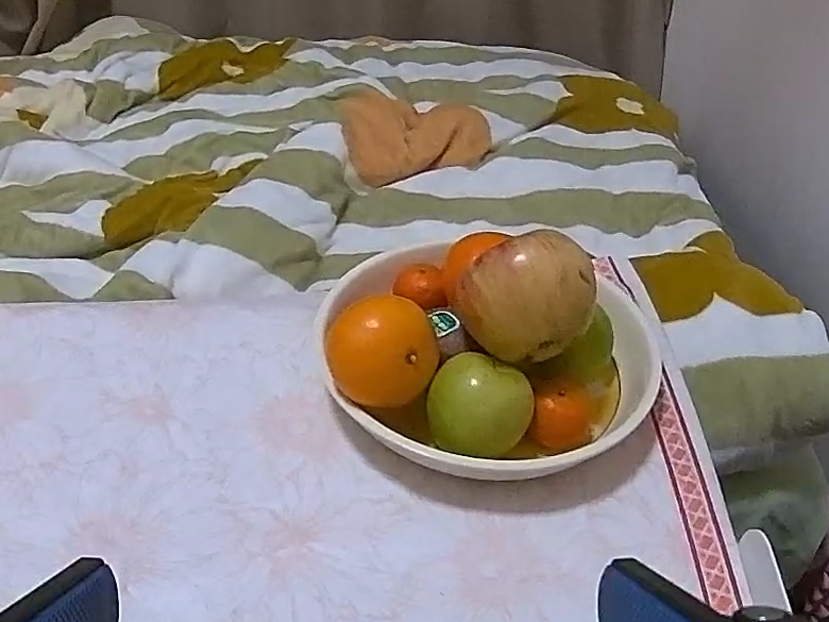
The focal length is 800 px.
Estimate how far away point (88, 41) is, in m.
1.335
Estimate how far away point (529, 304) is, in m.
0.385
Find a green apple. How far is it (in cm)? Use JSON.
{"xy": [480, 404], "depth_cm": 39.1}
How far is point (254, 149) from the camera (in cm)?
104.0
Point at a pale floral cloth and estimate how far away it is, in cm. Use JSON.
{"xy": [172, 471], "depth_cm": 42.2}
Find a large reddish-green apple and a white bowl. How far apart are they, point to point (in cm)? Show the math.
Large reddish-green apple: at (528, 296), depth ≈ 38.4 cm
White bowl: at (637, 407), depth ≈ 40.6 cm
Difference in the image plane ≈ 8.6 cm
Depth difference = 40.6 − 38.4 = 2.2 cm
Distance = √(difference in the image plane² + depth difference²) = √(8.6² + 2.2²) = 8.9 cm
